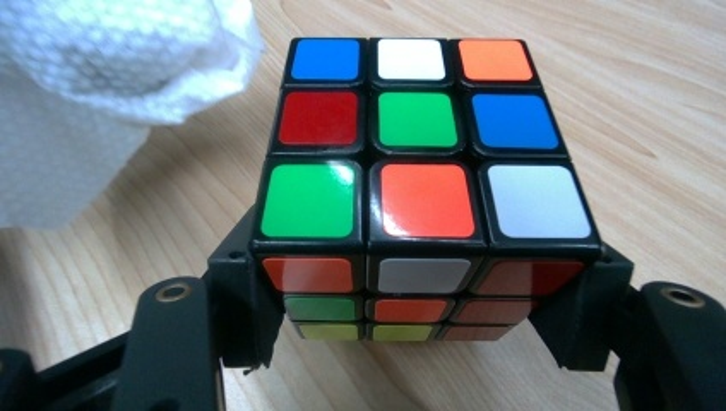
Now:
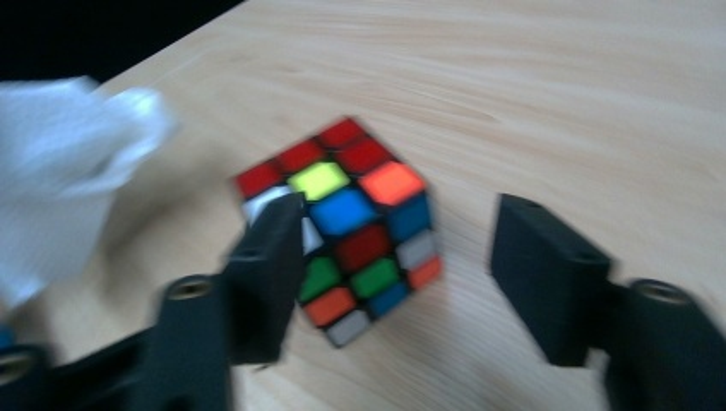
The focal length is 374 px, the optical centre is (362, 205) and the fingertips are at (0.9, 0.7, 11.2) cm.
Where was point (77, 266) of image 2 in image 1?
[85, 205]
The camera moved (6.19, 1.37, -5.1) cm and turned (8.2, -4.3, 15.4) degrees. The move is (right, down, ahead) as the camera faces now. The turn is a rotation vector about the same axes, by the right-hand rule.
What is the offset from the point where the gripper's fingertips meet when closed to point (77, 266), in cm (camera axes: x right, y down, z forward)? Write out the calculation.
Same point in image 1: (85, 205)
Lens distortion: small
Without the rotation = (85, 205) rotated by (-8.2, 4.3, -15.4) degrees = (137, 325)
Disparity in x = 137 - 77 = 60 px
Pixels from centre = 137 - 362 = -225 px
Depth = (focal length · move right - pixels from centre · move ahead) / disparity = (374 · 6.19 - (-225) · (-5.1)) / 60 = (2315.06 - 1147.5) / 60 = 1167.56 / 60 = 19.5 cm
Right of the camera = (x - centre x) · depth / focal length = (77 - 362) · 19.5 / 374 = -14.9 cm
Down from the camera = (y - centre y) · depth / focal length = (266 - 205) · 19.5 / 374 = 3.2 cm
Offset = (right, down, depth) - fingertips = (-14.9, 3.2, 19.5) - (0.9, 0.7, 11.2) = (-15.8, 2.5, 8.3) cm
Between the fingers? no
